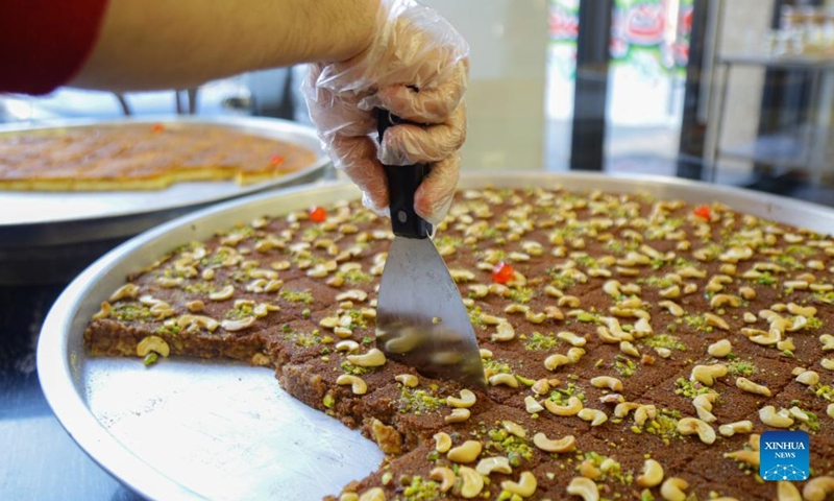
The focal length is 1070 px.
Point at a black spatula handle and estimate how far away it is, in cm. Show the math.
Pixel: (402, 188)
Edges: (386, 111), (414, 237)
Span in pixels = √((414 - 386)² + (237 - 111)²) = 129 px
Real span ≈ 10.2 cm
Distance = focal length × real span / span in pixels = 1070 × 10.2 / 129 = 84.6 cm
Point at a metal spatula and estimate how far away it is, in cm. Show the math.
Pixel: (420, 292)
Edges: (378, 113), (443, 378)
Span in pixels = √((443 - 378)² + (378 - 113)²) = 273 px
Real span ≈ 22.2 cm
Distance = focal length × real span / span in pixels = 1070 × 22.2 / 273 = 87.0 cm
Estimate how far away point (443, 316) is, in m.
0.867
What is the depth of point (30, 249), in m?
1.145
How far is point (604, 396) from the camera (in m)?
0.821
